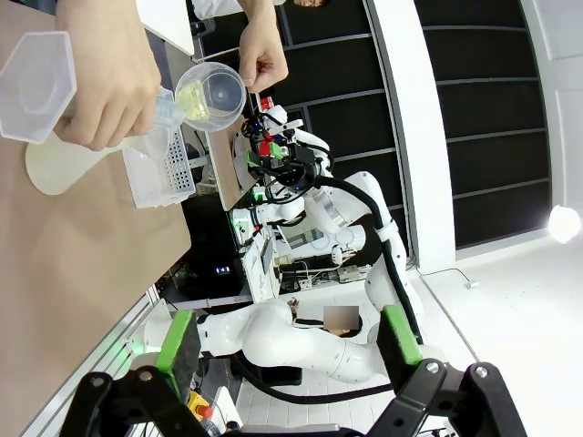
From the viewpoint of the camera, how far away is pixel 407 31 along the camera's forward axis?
3.881 metres

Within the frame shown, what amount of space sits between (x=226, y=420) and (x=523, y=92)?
18.127ft

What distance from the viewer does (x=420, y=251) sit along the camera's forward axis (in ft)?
15.601

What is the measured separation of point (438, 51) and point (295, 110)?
2.347 metres

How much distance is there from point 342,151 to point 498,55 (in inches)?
117.15

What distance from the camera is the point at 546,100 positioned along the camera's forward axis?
12.280 ft

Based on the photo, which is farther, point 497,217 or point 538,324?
point 497,217

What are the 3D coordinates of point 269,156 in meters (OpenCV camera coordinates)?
(-0.040, -0.130, 0.616)

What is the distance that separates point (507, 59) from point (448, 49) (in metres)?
1.034

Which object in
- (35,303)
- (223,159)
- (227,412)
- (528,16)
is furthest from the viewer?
(528,16)

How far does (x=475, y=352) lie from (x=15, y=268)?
356.9 centimetres

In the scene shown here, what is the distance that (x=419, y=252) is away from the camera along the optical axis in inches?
187.38

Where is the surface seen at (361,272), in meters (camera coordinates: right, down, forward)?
(1.045, 0.710, 4.737)

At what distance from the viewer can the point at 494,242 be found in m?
4.583

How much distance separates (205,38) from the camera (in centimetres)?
440.0

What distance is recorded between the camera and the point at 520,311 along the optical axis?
10.145 feet

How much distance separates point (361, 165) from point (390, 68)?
1.533 m

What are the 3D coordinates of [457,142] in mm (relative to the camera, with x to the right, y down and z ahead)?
(2457, -1202, 4303)

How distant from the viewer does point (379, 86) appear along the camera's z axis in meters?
4.531

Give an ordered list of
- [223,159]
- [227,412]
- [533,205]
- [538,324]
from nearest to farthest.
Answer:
[227,412]
[223,159]
[538,324]
[533,205]

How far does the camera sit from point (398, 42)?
394.8 cm

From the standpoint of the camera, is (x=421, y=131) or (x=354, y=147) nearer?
(x=421, y=131)

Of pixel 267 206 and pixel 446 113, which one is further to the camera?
pixel 446 113
